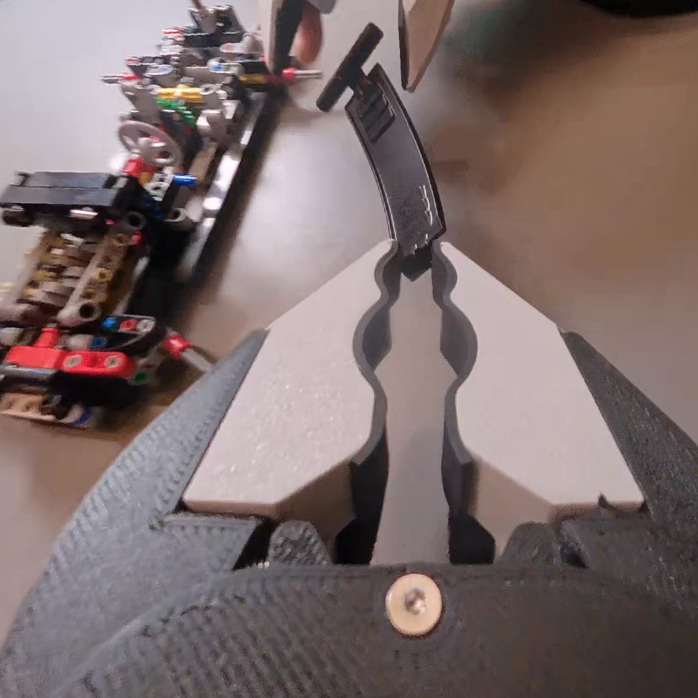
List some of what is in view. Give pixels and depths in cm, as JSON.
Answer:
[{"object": "part-built lego car chassis", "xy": [117, 215], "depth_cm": 18.5}, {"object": "black curved lego panel", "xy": [403, 167], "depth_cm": 15.7}, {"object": "black axle pin", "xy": [350, 66], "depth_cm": 17.2}]

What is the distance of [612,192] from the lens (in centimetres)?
18.2

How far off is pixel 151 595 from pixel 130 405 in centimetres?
15.7

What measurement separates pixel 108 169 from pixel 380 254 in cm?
21.7

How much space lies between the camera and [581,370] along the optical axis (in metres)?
0.08

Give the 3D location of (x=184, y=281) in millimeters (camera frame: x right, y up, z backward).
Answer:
(-70, 33, -217)

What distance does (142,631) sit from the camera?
56 mm

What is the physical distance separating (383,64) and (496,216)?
0.416 ft

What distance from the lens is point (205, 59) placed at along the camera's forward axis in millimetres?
264

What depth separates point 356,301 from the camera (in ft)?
0.34

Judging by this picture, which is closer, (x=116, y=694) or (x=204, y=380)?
(x=116, y=694)

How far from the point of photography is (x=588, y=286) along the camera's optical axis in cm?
17.2

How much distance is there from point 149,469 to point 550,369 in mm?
68

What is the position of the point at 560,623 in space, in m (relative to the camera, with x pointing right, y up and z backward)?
(0.023, -0.028, -0.050)

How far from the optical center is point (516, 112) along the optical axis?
0.21 m

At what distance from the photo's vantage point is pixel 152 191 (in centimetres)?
21.3
